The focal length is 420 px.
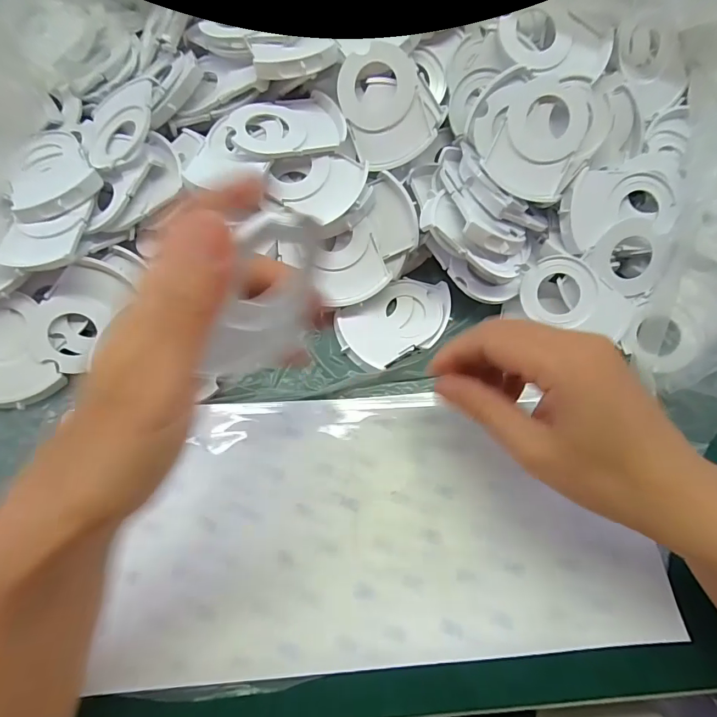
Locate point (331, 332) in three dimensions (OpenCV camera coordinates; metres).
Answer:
(-0.020, -0.019, 0.310)

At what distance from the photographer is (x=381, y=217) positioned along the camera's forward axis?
30.5cm

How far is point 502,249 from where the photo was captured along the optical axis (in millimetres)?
276

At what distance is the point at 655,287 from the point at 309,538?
0.290 meters

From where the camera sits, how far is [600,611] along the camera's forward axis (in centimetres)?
23.2

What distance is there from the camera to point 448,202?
282 millimetres

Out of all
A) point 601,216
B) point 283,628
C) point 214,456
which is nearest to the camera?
point 283,628

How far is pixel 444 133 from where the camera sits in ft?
1.045

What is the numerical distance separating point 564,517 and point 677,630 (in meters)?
0.077

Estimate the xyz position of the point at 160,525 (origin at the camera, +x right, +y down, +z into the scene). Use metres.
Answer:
(-0.118, 0.100, 0.249)

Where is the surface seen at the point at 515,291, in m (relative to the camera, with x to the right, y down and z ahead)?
(0.112, -0.048, 0.299)

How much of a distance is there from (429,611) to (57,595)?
17.9 centimetres

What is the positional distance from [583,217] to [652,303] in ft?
0.253

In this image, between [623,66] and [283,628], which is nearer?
[283,628]

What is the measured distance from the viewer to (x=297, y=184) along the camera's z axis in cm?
29.0

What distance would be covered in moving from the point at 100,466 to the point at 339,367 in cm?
18.8

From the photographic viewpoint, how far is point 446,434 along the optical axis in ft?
0.878

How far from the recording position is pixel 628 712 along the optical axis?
0.327 m

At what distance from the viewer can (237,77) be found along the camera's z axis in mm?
302

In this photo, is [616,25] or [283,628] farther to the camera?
[616,25]

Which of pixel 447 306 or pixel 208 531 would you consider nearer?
pixel 208 531

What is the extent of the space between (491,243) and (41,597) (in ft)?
0.930

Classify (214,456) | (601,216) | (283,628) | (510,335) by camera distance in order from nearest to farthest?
(510,335) < (283,628) < (214,456) < (601,216)
